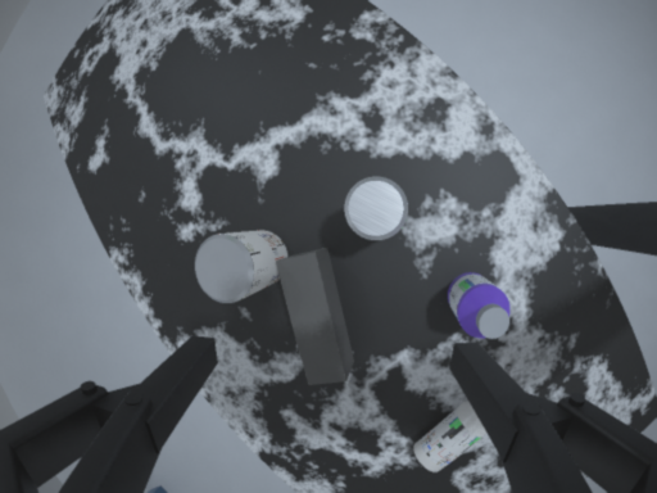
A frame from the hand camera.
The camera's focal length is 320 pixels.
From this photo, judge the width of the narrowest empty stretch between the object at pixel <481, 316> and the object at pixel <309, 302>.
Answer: around 135 mm
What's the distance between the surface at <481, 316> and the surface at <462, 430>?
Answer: around 188 mm
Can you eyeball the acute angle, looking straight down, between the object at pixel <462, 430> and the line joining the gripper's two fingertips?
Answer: around 53 deg
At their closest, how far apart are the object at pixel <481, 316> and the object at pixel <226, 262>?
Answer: around 208 mm
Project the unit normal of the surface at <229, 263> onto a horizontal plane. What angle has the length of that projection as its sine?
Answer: around 0 deg
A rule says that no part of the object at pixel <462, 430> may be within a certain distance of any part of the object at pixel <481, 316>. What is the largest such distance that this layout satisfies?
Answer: around 98 mm
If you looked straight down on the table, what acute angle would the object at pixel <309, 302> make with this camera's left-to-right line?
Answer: around 76 deg
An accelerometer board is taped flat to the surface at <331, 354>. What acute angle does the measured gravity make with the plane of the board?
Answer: around 89 deg
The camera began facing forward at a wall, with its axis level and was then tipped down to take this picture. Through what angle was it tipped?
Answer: around 76 deg
